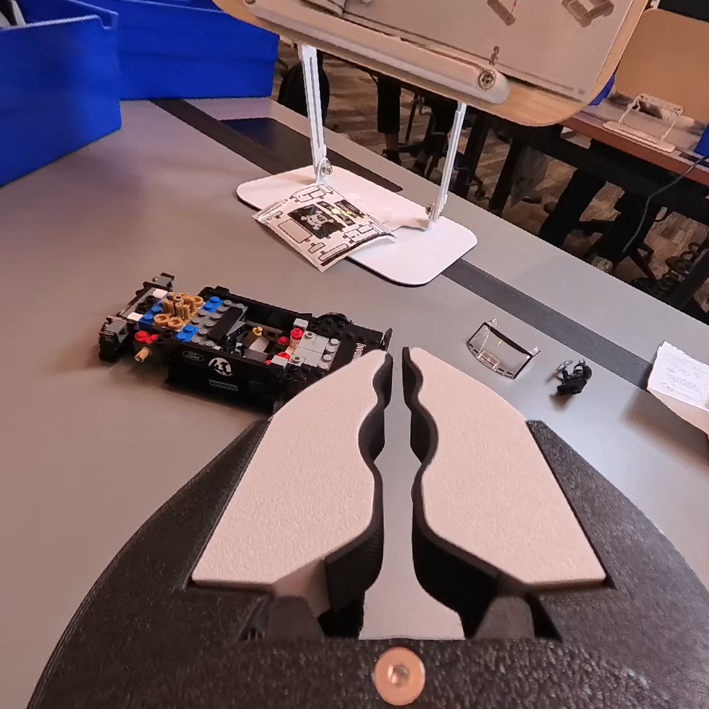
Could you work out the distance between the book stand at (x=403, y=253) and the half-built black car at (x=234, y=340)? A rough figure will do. It comes to 8 inches.
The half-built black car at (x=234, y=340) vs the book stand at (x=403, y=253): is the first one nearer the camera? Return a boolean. True
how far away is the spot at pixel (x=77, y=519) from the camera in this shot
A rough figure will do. About 8 inches.
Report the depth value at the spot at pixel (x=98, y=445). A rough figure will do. 9 inches or so.
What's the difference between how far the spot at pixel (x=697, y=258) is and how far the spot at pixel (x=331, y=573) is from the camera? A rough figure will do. Just about 89 inches.
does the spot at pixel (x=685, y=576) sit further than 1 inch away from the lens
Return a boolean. True
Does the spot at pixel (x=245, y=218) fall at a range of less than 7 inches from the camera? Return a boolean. False
